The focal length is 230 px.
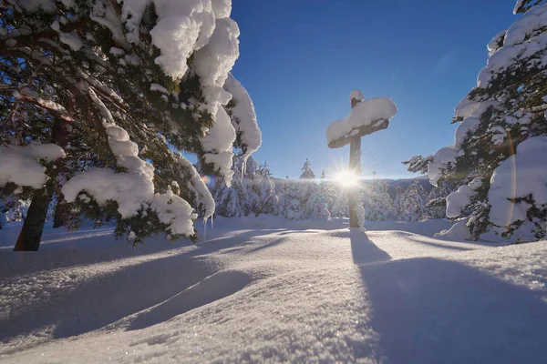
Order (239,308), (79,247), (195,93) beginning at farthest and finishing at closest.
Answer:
(79,247) → (195,93) → (239,308)

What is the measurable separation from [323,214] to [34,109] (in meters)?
27.0

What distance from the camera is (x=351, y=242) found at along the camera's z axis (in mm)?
5828

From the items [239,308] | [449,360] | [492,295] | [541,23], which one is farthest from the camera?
[541,23]

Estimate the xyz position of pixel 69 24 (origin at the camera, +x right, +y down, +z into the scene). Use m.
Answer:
(-1.63, -1.26, 1.84)

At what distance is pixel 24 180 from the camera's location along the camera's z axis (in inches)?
80.5

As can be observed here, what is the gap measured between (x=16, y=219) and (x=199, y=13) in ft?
131

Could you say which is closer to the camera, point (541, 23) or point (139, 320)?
point (139, 320)

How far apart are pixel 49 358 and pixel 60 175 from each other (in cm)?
186

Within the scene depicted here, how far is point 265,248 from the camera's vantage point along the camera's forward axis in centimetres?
521

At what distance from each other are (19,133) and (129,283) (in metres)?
2.47

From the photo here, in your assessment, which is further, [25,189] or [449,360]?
[25,189]

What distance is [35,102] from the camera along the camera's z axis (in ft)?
8.31

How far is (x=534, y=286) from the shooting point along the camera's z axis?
868 millimetres

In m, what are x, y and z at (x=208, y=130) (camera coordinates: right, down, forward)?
(-0.62, -0.49, 2.21)

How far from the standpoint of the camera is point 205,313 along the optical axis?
5.29 ft

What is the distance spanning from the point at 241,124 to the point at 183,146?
0.73 m

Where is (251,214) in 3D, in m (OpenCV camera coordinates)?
(-2.31, 3.34, 23.77)

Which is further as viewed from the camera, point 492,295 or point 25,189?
point 25,189

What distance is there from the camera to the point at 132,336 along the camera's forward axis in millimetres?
1531

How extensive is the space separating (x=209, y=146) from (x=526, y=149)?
16.3ft

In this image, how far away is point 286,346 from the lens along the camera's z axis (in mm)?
829

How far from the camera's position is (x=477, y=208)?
591 cm
